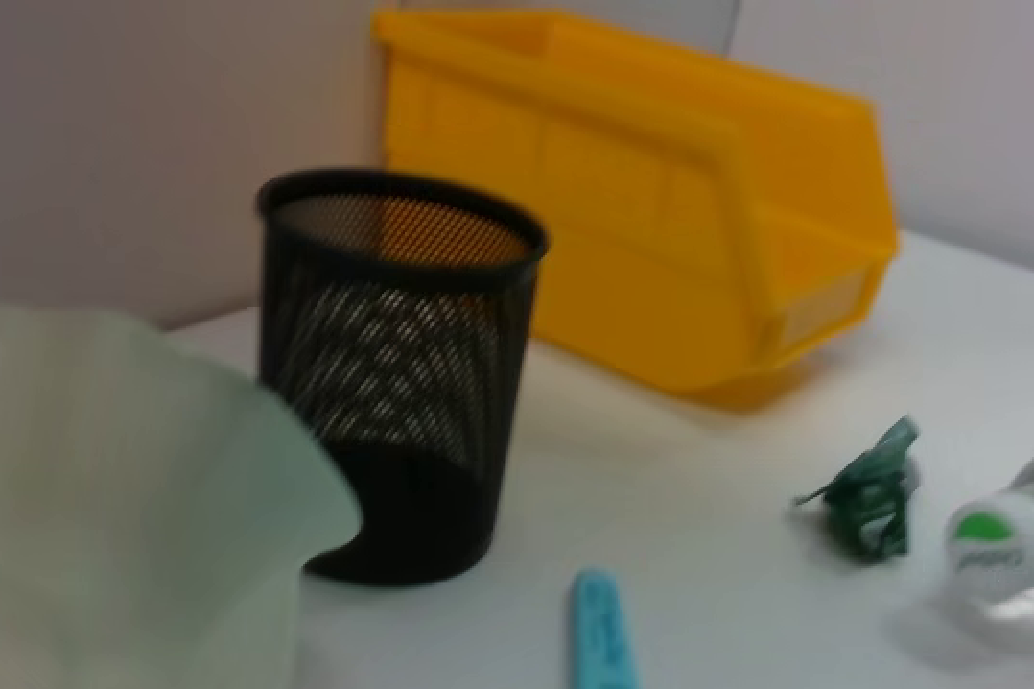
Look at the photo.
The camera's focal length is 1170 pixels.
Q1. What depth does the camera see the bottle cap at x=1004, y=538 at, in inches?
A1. 14.1 inches

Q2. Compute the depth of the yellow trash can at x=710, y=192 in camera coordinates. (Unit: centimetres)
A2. 45.0 centimetres

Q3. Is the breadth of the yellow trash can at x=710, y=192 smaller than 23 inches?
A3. yes

